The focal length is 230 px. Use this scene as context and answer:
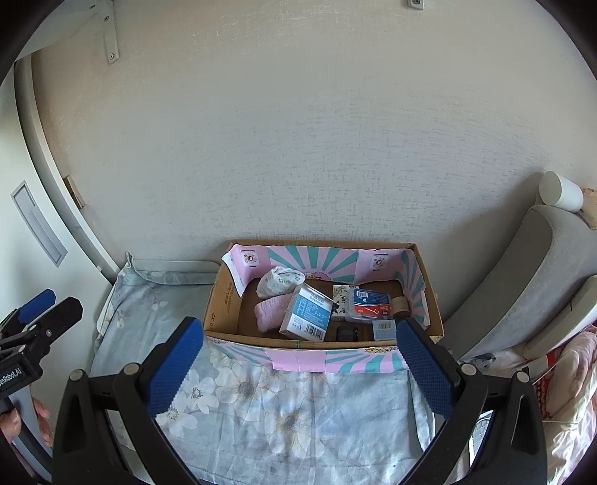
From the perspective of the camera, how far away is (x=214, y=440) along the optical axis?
241 millimetres

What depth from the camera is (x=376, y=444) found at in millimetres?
229

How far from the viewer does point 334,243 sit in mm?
360

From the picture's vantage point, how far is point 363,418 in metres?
0.26

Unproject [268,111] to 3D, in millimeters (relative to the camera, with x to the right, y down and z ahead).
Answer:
(-36, -168, 230)

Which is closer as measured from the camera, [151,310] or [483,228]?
[483,228]

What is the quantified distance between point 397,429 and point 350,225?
1.086 ft

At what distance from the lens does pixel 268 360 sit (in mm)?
304

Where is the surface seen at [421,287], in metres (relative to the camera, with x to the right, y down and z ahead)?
(0.186, 0.050, 0.310)

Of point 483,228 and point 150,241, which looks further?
point 150,241

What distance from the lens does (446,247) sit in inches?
14.57

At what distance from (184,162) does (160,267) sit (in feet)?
0.91

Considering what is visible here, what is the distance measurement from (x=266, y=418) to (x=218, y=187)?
34.9cm

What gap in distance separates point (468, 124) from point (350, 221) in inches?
9.42

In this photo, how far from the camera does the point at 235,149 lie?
267 mm

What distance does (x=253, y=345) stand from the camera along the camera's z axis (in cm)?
26.7

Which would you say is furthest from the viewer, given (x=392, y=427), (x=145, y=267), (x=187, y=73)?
(x=145, y=267)

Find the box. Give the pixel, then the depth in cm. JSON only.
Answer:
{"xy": [223, 298], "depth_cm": 33.5}
